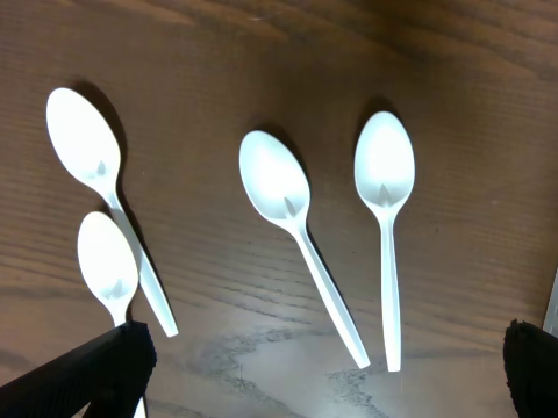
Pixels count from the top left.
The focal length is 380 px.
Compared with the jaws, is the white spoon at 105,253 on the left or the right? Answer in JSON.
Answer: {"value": "left"}
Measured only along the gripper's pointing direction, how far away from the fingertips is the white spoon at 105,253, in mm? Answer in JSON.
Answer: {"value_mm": 129}
